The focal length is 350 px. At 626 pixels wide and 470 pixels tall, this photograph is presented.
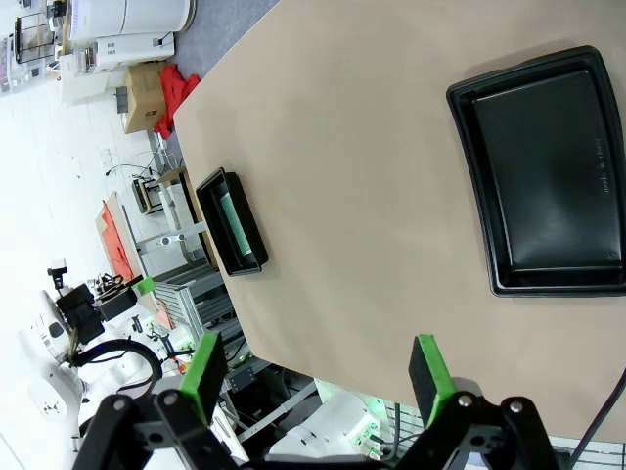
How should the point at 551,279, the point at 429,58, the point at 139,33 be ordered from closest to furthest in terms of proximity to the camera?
the point at 551,279, the point at 429,58, the point at 139,33

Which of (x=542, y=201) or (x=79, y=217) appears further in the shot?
(x=79, y=217)

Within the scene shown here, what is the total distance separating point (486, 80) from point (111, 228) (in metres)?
1.860

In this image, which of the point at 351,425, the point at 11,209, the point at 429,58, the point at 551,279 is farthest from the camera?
the point at 11,209

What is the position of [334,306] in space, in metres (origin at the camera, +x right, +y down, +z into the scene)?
(0.032, 0.094, 0.519)

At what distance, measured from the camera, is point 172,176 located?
2088 millimetres

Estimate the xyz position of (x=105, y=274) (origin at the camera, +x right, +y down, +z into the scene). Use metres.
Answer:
(-1.812, 0.262, 2.676)

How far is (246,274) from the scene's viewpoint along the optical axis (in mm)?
626

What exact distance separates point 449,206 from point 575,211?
128 millimetres

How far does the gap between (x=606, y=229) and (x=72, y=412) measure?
0.702 meters

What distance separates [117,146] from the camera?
9.157 ft

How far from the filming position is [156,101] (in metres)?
2.338

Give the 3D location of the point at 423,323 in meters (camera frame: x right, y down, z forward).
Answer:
(0.134, 0.096, 0.405)

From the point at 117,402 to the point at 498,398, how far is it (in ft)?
1.336

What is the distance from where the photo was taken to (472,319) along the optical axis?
1.150 feet

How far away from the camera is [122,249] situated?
5.196 feet

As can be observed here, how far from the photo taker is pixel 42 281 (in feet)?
7.772

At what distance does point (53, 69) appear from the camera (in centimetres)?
226.2

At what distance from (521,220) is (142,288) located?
531 millimetres

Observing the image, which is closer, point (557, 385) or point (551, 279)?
point (551, 279)

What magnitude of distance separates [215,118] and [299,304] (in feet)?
1.182

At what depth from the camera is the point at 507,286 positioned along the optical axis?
0.919 ft

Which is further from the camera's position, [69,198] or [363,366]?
[69,198]
